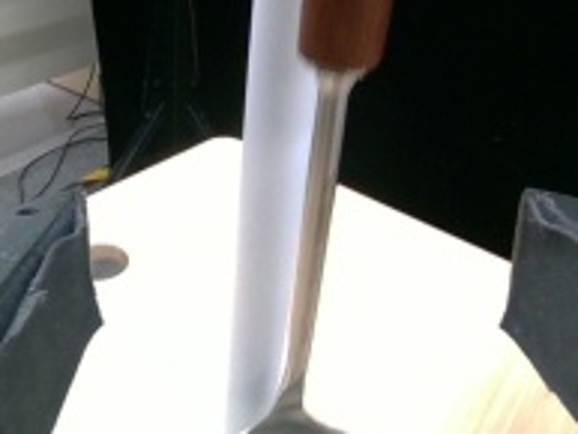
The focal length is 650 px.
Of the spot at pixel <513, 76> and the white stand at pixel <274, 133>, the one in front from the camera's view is the white stand at pixel <274, 133>.
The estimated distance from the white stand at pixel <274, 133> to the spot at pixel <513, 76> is 1073 mm.
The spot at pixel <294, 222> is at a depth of 181 mm.
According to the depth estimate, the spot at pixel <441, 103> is 1236 mm from the camera.
